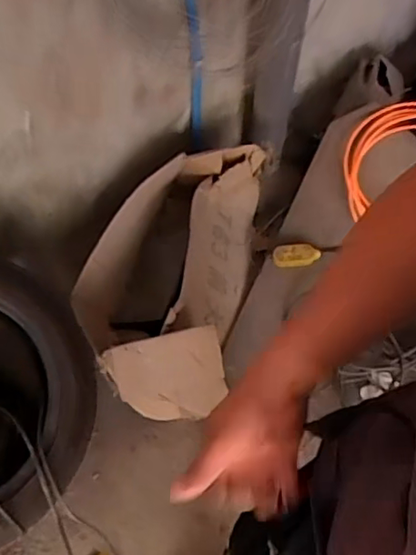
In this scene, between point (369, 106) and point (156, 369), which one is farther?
point (369, 106)

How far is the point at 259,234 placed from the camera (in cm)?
169.1

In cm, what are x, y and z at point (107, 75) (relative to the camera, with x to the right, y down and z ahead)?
(-23.4, -47.2, 132.4)

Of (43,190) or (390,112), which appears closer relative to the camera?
(43,190)

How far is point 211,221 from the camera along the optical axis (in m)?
1.566

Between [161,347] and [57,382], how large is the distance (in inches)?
9.81

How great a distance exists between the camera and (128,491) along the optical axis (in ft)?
4.411

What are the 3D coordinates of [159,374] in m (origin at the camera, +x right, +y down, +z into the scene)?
(-0.113, 0.226, 1.327)

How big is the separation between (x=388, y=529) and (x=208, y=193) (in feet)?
4.099

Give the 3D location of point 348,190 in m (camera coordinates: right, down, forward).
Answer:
(0.384, -0.239, 1.597)

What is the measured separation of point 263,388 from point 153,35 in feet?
3.438

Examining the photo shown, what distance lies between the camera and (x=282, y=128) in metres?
1.679

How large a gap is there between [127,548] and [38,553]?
19.5cm

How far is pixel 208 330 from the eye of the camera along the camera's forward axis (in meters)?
1.363

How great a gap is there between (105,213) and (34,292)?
39.6 centimetres

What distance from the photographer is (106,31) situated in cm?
122.8

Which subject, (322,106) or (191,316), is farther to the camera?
(322,106)

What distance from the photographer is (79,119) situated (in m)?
1.374

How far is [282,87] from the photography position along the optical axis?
150.6 centimetres

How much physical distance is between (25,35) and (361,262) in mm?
1005

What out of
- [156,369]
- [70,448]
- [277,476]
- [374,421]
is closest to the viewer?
[374,421]

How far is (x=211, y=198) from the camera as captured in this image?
1.568m

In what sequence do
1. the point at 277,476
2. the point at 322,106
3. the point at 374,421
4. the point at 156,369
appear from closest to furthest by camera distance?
1. the point at 374,421
2. the point at 277,476
3. the point at 156,369
4. the point at 322,106
